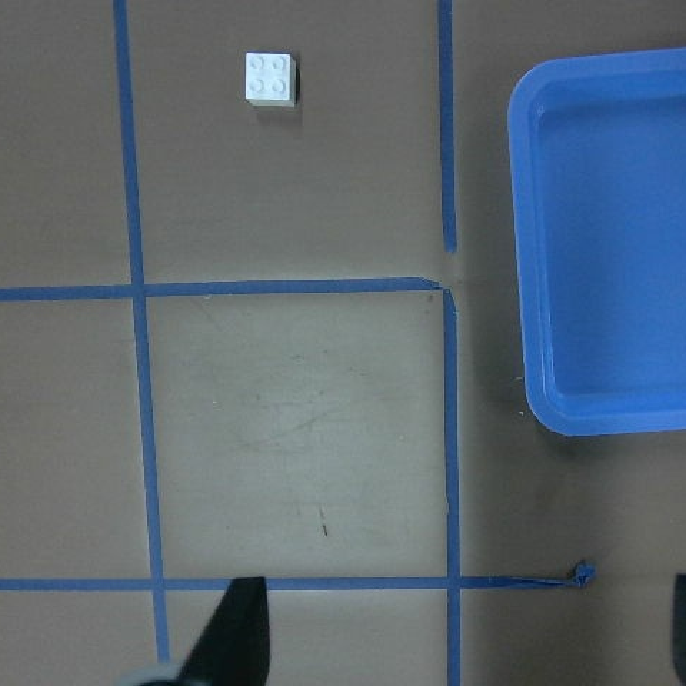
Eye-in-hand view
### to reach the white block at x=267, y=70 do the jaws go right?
No

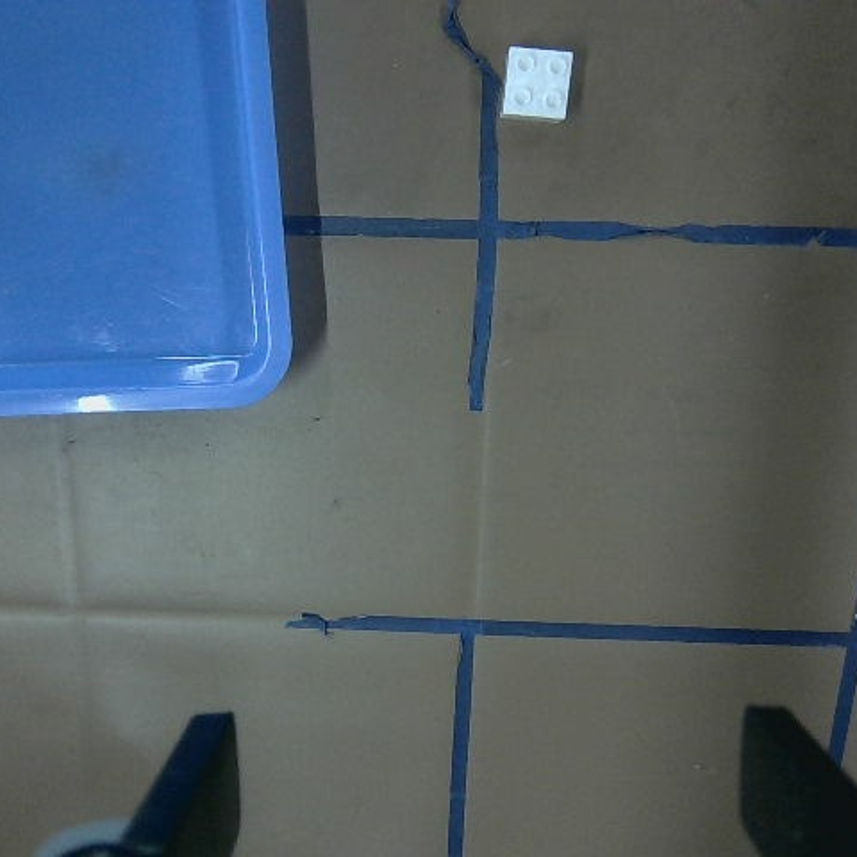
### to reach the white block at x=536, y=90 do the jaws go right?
Yes

